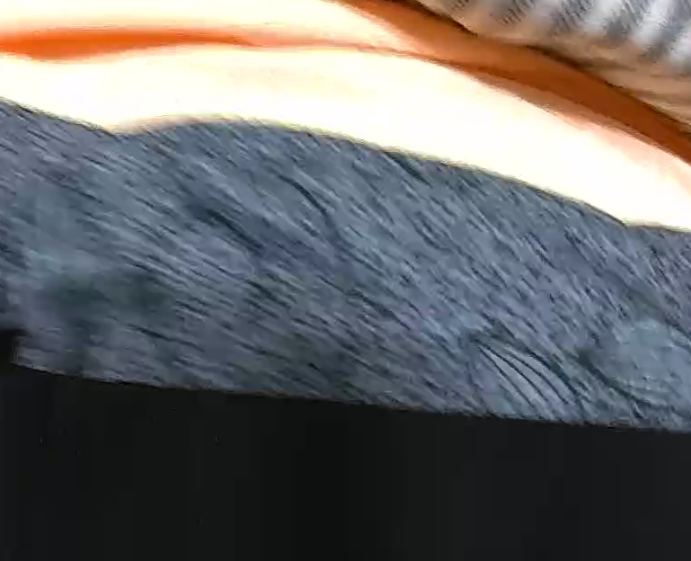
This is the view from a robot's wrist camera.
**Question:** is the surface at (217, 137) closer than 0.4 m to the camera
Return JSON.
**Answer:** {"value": true}

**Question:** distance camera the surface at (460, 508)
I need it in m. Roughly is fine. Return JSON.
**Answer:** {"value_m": 0.14}

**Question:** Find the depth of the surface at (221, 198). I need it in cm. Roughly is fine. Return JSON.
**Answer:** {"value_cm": 15}

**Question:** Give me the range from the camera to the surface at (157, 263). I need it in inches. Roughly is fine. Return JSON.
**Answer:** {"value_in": 6}

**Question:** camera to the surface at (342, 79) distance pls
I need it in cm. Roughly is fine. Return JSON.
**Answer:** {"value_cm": 16}

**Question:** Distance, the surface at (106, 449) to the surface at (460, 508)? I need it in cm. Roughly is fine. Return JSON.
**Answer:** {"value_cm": 10}

